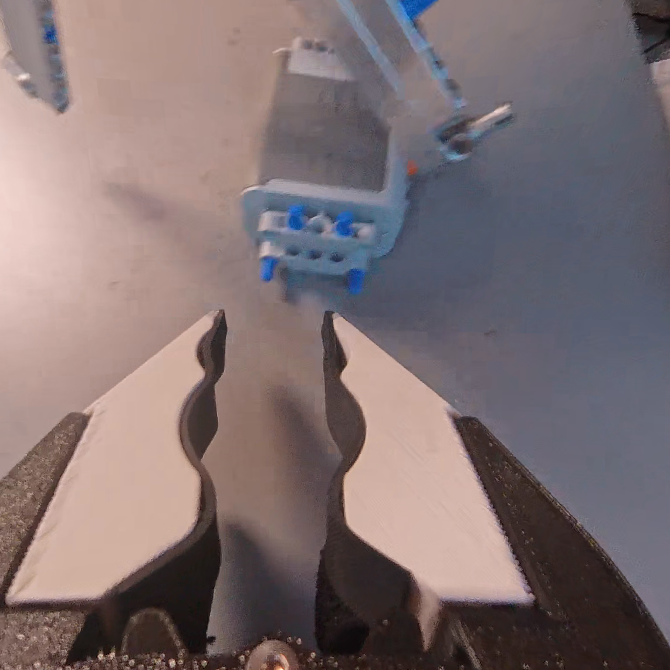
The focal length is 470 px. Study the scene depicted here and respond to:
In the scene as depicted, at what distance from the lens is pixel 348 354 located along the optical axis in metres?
0.117

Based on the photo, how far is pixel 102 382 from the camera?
156mm

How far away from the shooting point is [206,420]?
100 millimetres

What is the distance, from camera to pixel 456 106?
0.145 meters

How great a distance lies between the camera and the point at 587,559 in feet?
0.233

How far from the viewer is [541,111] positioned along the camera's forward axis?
23.2cm

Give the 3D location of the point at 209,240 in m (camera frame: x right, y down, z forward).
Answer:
(-0.052, -0.036, 0.184)

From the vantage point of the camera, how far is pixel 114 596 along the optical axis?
57mm

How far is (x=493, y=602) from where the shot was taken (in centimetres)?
6.3

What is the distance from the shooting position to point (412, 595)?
6.4cm
